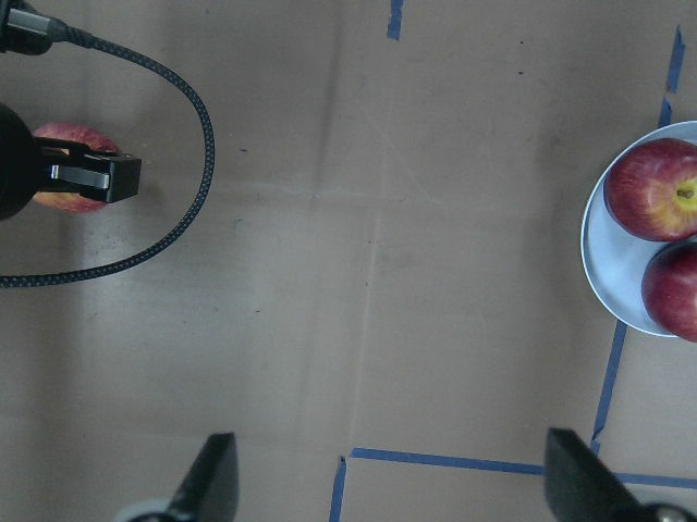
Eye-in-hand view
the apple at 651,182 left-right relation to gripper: right
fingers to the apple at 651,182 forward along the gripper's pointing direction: 22.2 centimeters
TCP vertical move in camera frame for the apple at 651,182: up
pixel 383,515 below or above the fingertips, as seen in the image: below
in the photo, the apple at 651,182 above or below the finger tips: above
